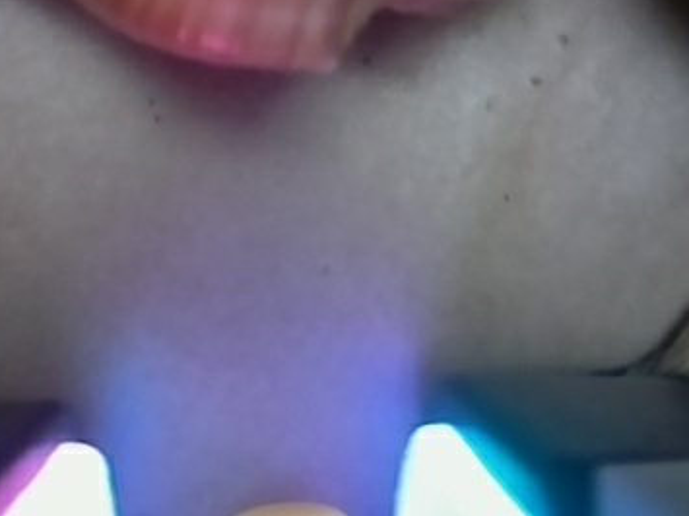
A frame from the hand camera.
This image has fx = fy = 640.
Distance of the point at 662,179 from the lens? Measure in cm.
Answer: About 6.4 cm.
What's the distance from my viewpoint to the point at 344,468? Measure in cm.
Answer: About 6.6 cm.
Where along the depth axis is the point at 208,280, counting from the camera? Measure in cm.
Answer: About 6.1 cm.
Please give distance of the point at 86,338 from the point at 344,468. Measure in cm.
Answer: About 2.9 cm.
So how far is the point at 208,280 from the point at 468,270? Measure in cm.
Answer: About 2.5 cm.
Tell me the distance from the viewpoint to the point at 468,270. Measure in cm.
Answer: About 6.4 cm.
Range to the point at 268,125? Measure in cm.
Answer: About 5.9 cm.
